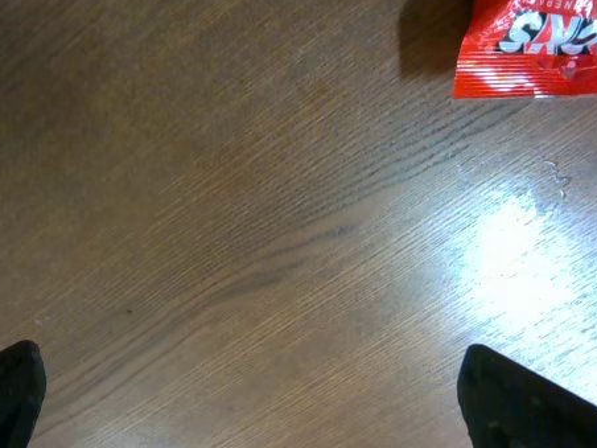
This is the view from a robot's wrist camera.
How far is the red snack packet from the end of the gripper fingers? 21 cm.
